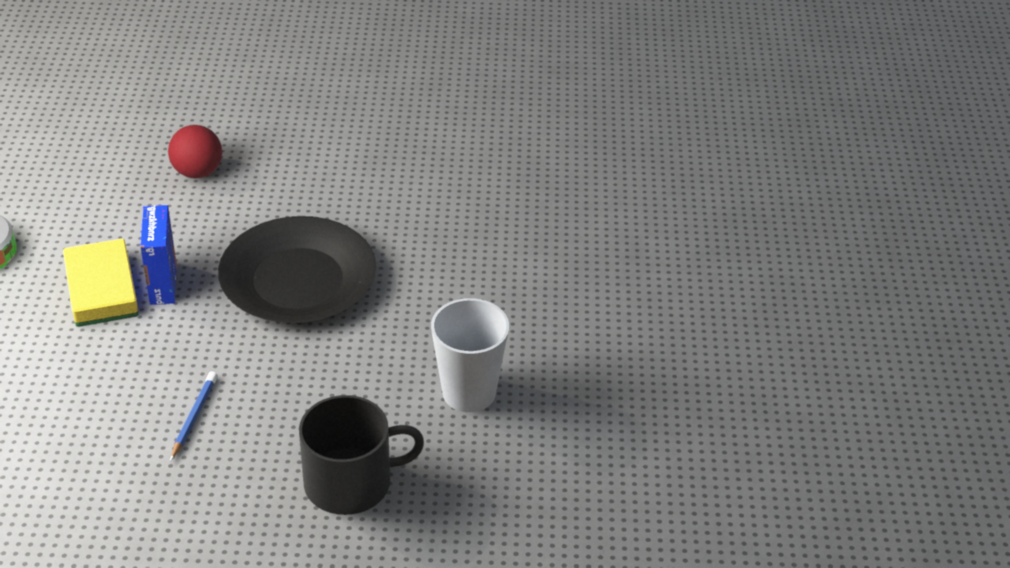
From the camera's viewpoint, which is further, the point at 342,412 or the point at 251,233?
the point at 251,233

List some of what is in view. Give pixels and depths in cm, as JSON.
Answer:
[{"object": "plate", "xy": [297, 269], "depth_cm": 201.6}, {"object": "mug", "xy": [349, 439], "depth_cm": 180.6}]

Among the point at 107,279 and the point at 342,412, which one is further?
the point at 107,279

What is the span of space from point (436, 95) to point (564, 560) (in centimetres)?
78.2

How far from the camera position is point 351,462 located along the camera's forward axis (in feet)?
5.581

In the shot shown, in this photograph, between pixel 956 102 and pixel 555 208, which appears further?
pixel 956 102

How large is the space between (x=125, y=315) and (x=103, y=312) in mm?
26

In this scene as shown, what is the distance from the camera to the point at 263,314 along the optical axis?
76.39 inches

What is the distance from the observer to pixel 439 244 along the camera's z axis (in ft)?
6.757

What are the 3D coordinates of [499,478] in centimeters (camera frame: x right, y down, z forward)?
(-0.6, 20.4, 179.6)

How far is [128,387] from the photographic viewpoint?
1.877 m

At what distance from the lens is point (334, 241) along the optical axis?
2.043 m

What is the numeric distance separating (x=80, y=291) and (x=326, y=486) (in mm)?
421

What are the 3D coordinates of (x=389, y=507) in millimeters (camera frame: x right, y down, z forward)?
(-119, 231, 1764)

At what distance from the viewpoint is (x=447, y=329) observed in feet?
6.073

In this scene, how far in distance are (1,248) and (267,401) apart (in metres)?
0.388

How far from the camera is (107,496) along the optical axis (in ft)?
5.792

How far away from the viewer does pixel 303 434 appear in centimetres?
174.4
